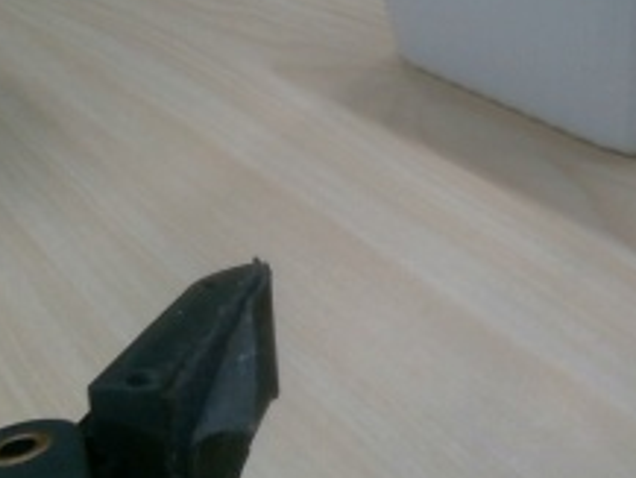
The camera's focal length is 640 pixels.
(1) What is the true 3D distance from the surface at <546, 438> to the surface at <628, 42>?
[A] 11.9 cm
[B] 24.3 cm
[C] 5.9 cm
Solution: [A]
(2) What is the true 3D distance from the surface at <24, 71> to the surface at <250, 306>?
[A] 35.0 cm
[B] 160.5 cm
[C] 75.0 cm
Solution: [A]
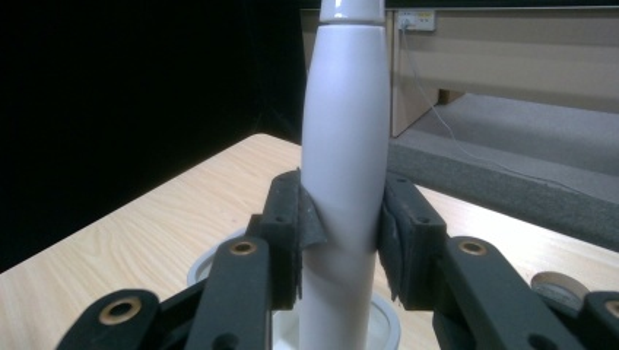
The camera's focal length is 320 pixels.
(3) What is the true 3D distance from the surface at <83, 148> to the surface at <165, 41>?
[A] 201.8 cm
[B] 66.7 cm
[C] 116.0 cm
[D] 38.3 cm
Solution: [D]
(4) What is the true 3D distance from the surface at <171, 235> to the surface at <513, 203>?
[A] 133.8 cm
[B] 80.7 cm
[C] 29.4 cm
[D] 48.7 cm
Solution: [A]
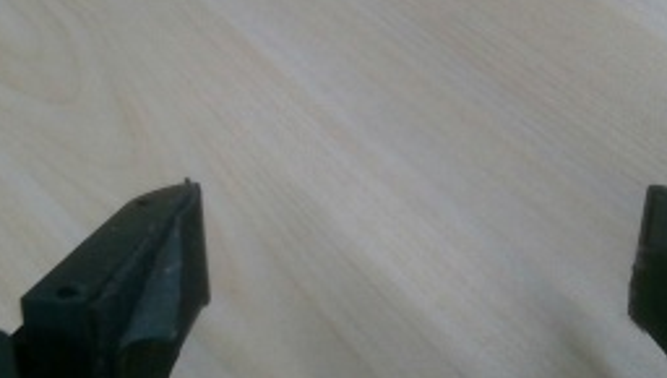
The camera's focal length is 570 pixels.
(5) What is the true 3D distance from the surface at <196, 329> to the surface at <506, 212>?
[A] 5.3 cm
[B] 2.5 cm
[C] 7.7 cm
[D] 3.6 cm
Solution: [C]
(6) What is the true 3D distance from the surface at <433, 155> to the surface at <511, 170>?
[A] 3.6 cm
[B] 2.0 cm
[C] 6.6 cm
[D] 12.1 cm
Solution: [B]
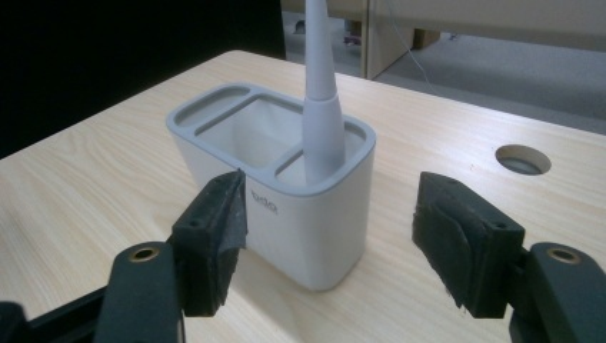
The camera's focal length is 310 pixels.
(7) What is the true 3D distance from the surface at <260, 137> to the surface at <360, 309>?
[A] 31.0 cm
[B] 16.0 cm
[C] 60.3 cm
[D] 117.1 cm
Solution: [B]
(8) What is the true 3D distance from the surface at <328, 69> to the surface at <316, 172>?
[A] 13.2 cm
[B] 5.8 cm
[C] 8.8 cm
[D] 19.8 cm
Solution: [B]
